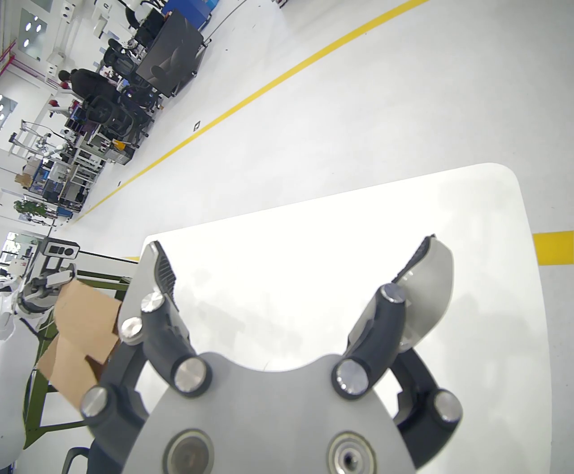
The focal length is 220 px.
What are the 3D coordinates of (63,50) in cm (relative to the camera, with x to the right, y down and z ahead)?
(-570.1, -473.2, 500.2)

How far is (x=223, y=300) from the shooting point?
0.468 m

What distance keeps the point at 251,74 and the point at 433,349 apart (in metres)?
2.514

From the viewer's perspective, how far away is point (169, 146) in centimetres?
275.9

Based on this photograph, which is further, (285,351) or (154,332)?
(285,351)

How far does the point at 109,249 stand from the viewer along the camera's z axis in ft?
9.563

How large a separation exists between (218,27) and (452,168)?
14.105 feet

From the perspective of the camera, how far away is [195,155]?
221.3cm

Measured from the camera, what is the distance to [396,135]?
961 mm

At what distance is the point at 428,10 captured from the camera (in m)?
1.036

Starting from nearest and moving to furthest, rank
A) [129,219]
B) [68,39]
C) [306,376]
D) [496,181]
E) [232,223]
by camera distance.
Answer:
[306,376] → [496,181] → [232,223] → [129,219] → [68,39]

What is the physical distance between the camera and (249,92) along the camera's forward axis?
1.964 meters

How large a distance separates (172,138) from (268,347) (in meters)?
3.108

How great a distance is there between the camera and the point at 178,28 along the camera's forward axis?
7.914ft

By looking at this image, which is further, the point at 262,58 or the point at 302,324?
the point at 262,58

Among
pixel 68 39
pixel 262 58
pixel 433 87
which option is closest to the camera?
pixel 433 87

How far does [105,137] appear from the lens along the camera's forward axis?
3.333 m

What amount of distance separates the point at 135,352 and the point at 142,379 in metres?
0.694

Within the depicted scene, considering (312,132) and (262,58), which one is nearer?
(312,132)

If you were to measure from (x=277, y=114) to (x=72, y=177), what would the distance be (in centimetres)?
516.1

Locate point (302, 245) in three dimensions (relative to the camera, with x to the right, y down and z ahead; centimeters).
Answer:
(4.4, 3.3, 38.3)

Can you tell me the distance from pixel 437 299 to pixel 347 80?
1.558 metres

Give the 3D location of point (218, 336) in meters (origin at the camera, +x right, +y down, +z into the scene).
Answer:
(-0.125, 0.233, 0.446)
